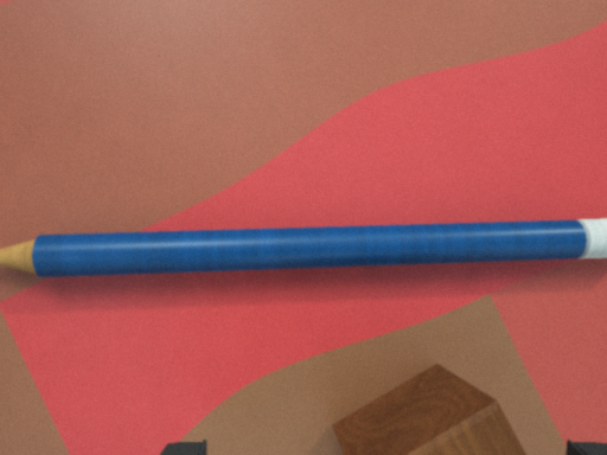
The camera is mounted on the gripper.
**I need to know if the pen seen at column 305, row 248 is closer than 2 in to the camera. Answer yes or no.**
No.

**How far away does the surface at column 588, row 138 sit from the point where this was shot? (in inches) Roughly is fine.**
5 in.

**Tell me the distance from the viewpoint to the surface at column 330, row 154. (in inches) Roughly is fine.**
5 in.

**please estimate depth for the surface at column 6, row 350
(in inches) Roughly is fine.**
4 in.

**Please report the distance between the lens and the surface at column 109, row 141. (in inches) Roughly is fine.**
4 in.

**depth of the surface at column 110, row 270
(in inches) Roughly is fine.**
4 in.

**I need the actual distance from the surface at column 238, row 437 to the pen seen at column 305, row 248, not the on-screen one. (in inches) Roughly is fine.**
2 in.

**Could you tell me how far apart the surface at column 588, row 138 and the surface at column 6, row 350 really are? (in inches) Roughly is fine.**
6 in.

